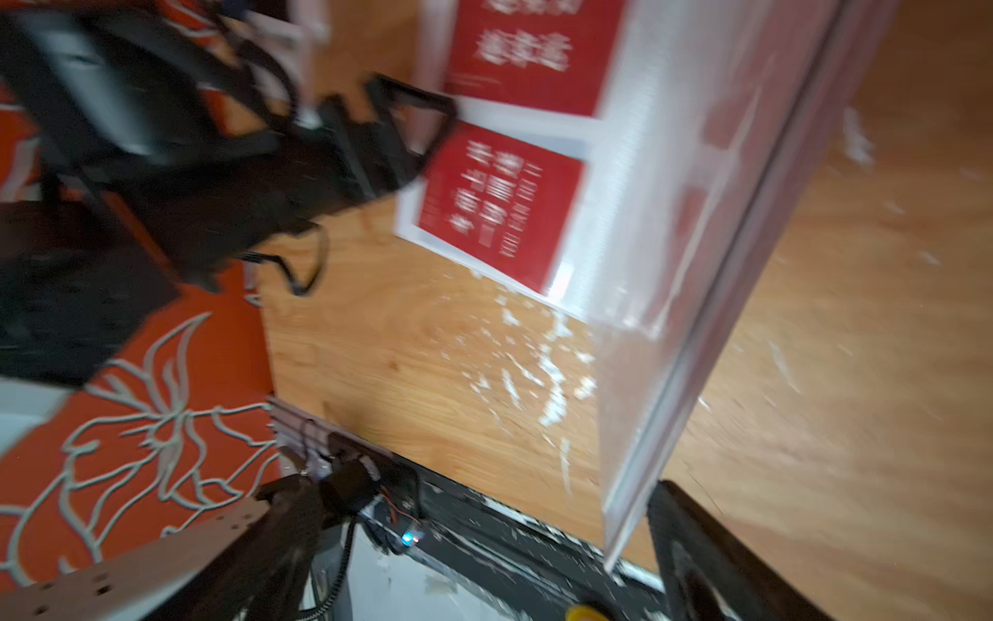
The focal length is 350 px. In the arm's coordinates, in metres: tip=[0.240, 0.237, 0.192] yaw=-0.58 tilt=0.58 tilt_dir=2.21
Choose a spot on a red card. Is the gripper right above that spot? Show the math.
Red card: pixel (501, 184)
Where the gripper would land: (628, 317)
Error right in the picture ≈ -0.106 m
Error up in the picture ≈ 0.086 m
Picture right, in the arm's axes = (cos(yaw), sin(yaw)) = (cos(-0.58), sin(-0.58)) = (0.836, -0.548)
Picture up, in the arm's axes = (-sin(yaw), cos(yaw)) = (0.548, 0.836)
Move = error right × picture right + error up × picture up = -0.106 × (0.836, -0.548) + 0.086 × (0.548, 0.836) = (-0.041, 0.130) m
New position = tip + move = (0.240, 0.237) + (-0.041, 0.130) = (0.199, 0.367) m
Distance to move = √((-0.041)² + 0.130²) = 0.136 m
Lined up (within 0.02 m)? 0.136 ≥ 0.02, so no
